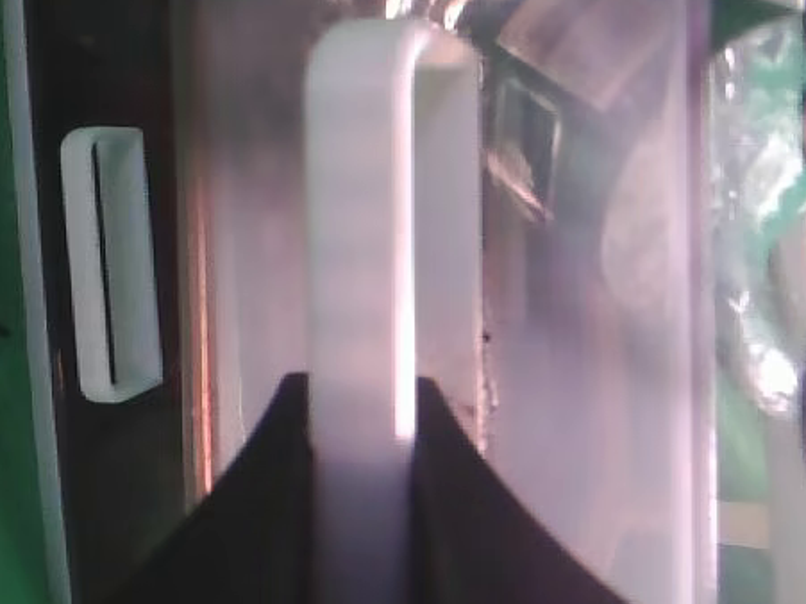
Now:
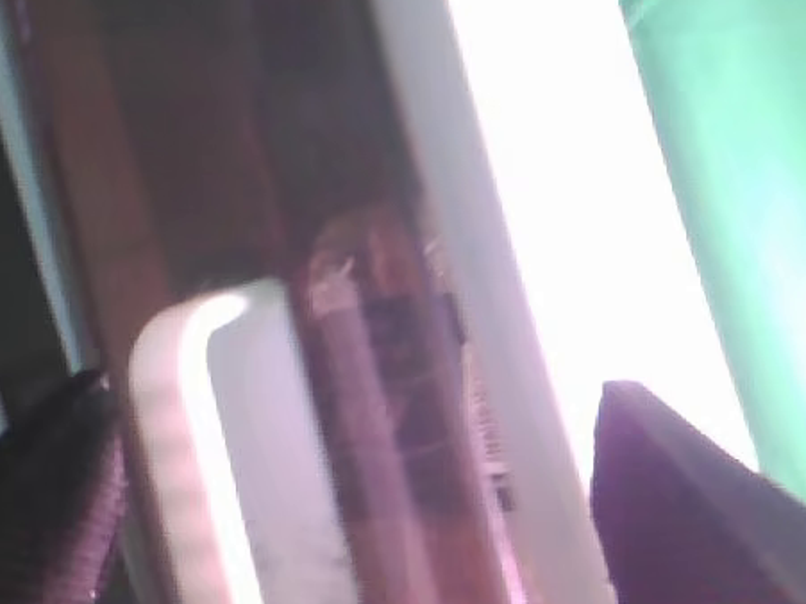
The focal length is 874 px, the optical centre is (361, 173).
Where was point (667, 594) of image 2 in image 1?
on the gripper
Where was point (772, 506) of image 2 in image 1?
on the gripper
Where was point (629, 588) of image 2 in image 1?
on the gripper
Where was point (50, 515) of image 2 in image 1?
on the gripper
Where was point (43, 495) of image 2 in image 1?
on the gripper
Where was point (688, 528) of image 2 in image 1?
on the gripper
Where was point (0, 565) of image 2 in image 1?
on the gripper
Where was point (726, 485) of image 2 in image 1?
on the gripper
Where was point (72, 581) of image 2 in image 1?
on the gripper
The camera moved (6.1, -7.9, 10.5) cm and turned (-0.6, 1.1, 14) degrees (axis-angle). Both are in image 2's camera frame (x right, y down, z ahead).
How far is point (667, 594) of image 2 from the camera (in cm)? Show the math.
Match in image 1: it moves with the camera, so can't triangulate
Estimated depth ≈ 9.5 cm
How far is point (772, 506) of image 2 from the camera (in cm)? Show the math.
Match in image 1: it moves with the camera, so can't triangulate
Estimated depth ≈ 8.5 cm
